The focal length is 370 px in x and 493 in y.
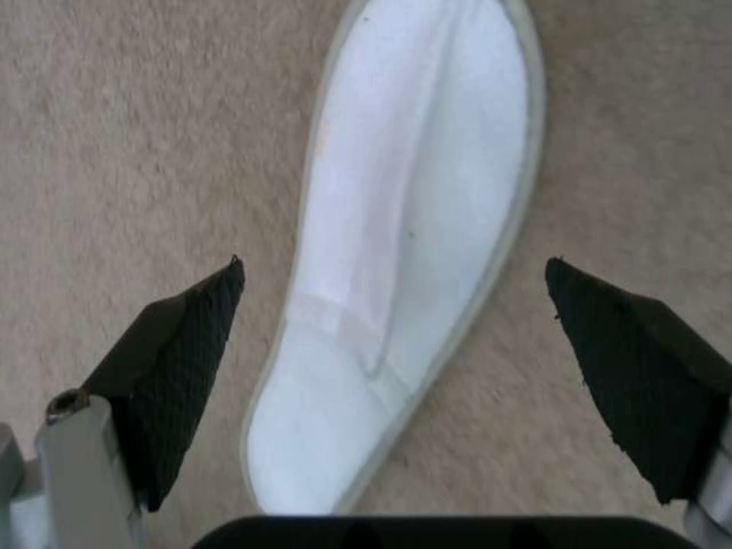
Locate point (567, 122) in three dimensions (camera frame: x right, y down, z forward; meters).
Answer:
(0.080, -0.045, 0.145)

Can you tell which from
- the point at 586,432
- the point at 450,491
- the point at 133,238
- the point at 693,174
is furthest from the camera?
the point at 133,238

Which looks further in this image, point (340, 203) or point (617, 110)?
point (340, 203)

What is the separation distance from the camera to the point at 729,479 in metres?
0.067

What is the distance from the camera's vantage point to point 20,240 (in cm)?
31.3

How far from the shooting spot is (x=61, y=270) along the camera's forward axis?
299 mm

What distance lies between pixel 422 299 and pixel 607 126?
0.093m

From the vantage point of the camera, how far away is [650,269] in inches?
5.66

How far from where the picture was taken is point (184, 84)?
0.214 m

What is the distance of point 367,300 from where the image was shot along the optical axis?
191 millimetres

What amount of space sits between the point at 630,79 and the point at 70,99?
33.2cm

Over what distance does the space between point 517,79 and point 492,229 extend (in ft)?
0.155

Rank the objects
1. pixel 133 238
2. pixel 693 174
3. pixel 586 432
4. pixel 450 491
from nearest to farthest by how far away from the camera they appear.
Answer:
pixel 693 174 → pixel 586 432 → pixel 450 491 → pixel 133 238

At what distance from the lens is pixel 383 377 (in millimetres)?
194

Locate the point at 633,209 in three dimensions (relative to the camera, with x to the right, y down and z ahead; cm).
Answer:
(10.4, -1.8, 14.2)

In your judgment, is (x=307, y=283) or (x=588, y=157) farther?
(x=307, y=283)

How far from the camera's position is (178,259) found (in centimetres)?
24.4

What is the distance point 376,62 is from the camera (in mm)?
168

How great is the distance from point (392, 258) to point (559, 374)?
86 mm

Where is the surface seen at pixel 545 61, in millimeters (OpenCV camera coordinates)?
(71, -63, 144)

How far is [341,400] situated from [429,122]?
0.120 metres

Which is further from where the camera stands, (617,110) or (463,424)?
(463,424)

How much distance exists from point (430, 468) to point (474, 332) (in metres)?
0.066
